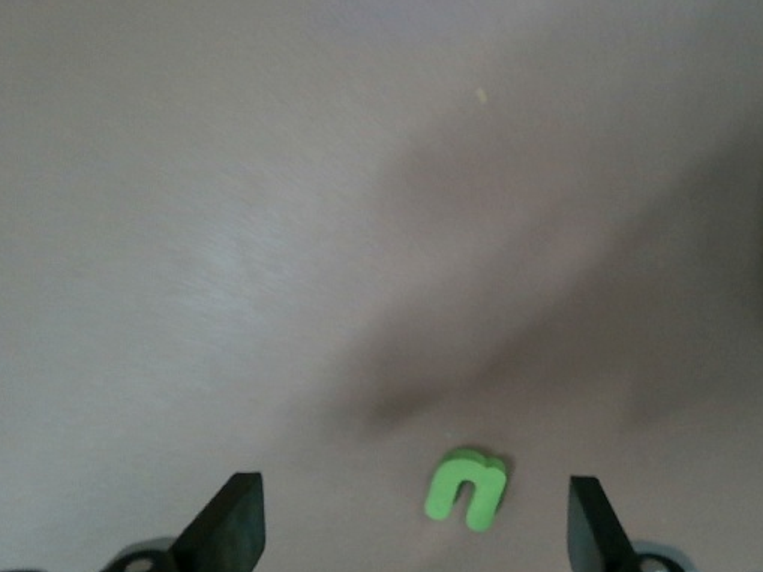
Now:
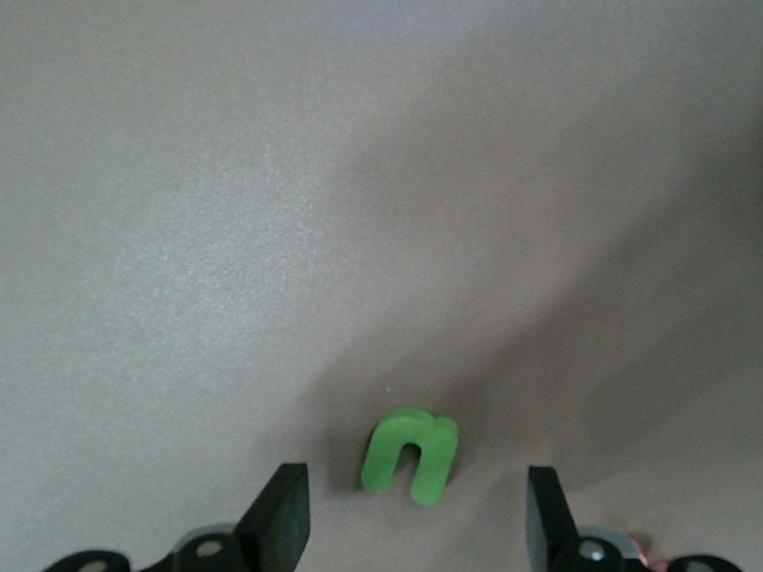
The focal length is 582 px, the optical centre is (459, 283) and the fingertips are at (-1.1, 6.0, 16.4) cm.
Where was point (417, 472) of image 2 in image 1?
[471, 504]
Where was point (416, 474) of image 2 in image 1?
[470, 506]
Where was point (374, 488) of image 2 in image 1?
[435, 516]
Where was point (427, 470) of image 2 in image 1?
[480, 503]
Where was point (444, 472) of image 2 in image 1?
[494, 504]
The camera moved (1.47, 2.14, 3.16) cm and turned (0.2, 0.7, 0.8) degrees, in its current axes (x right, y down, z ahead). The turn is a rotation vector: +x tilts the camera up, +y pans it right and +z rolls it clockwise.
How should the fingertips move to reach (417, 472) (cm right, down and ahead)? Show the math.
In image 1: (471, 504)
Lens distortion: small
Without the rotation = (471, 504) rotated by (-0.2, -0.7, -0.8) degrees = (467, 506)
Shift in x = 467 - 417 = 50 px
Pixels from centre = 467 - 459 = 8 px
Depth = (focal length * move right - pixels from centre * move ahead) / shift = (582 * 1.47 - 8 * 3.16) / 50 = (855.54 - 25.28) / 50 = 830.26 / 50 = 16.6 cm
Right of the camera = (x - centre x) * depth / focal length = (417 - 459) * 16.6 / 582 = -1.2 cm
Down from the camera = (y - centre y) * depth / focal length = (472 - 283) * 16.6 / 582 = 5.4 cm
Offset = (right, down, depth) - fingertips = (-1.2, 5.4, 16.6) - (-1.1, 6.0, 16.4) = (-0.1, -0.6, 0.2) cm
If I closed now, would that point be between the fingertips? yes
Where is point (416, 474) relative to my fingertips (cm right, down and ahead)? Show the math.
In image 1: (470, 506)
Lens distortion: small
Without the rotation = (470, 506) rotated by (-0.2, -0.7, -0.8) degrees = (466, 508)
Shift in x = 466 - 416 = 50 px
Pixels from centre = 466 - 459 = 7 px
Depth = (focal length * move right - pixels from centre * move ahead) / shift = (582 * 1.47 - 7 * 3.16) / 50 = (855.54 - 22.12) / 50 = 833.42 / 50 = 16.7 cm
Right of the camera = (x - centre x) * depth / focal length = (416 - 459) * 16.7 / 582 = -1.2 cm
Down from the camera = (y - centre y) * depth / focal length = (474 - 283) * 16.7 / 582 = 5.5 cm
Offset = (right, down, depth) - fingertips = (-1.2, 5.5, 16.7) - (-1.1, 6.0, 16.4) = (-0.1, -0.5, 0.3) cm
If I closed now, would that point be between the fingertips? yes
